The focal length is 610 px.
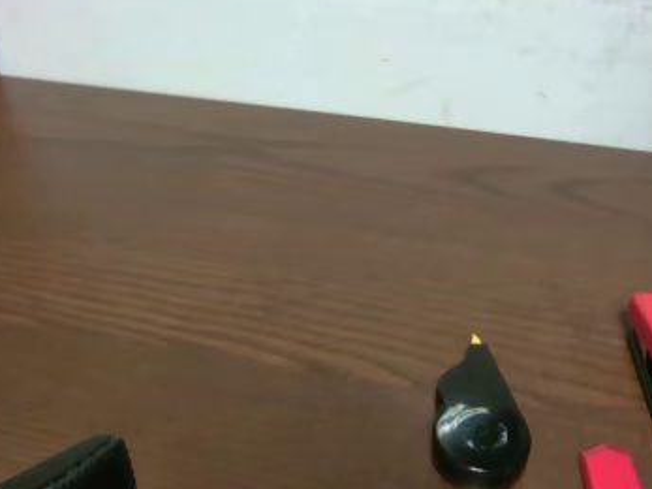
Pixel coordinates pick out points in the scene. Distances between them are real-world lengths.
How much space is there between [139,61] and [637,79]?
0.499 meters

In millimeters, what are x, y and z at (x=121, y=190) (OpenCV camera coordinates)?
(-159, -42, 508)

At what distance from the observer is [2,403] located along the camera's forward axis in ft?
1.074

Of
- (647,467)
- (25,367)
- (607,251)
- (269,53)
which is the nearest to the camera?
(647,467)

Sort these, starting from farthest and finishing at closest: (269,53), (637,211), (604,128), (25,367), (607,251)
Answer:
(269,53) > (604,128) > (637,211) > (607,251) > (25,367)

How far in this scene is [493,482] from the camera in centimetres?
26.3

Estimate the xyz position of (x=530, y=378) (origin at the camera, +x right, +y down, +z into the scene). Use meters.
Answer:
(0.113, 0.074, 0.324)

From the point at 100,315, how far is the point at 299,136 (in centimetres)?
27.7

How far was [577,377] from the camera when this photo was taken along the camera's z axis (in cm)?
32.3

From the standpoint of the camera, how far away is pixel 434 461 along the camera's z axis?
282 millimetres

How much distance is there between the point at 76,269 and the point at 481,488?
29.2 cm

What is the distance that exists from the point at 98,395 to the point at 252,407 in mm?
79

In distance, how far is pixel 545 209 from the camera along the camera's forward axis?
473 mm

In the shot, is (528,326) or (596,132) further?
(596,132)

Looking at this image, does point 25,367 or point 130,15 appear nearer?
point 25,367

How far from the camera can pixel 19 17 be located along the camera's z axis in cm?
68.4

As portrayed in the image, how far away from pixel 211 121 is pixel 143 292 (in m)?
0.270

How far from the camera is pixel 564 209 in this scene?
0.473m

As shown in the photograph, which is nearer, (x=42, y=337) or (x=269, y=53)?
(x=42, y=337)

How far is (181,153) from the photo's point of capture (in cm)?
56.3

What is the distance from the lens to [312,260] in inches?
16.67

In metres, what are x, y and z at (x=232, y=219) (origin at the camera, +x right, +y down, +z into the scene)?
(-0.068, -0.019, 0.470)

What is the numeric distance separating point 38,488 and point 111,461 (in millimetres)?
18
